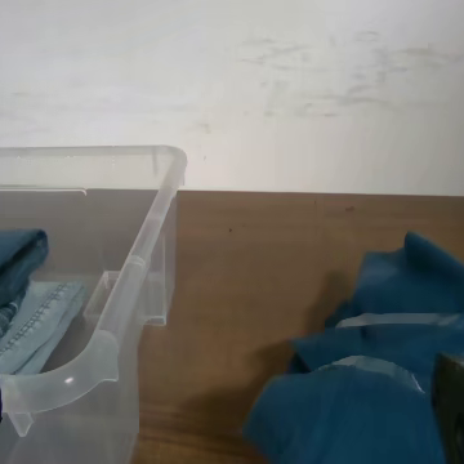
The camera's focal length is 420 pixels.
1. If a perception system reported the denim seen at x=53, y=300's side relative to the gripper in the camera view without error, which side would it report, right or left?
left
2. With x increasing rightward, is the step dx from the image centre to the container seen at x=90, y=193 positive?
no
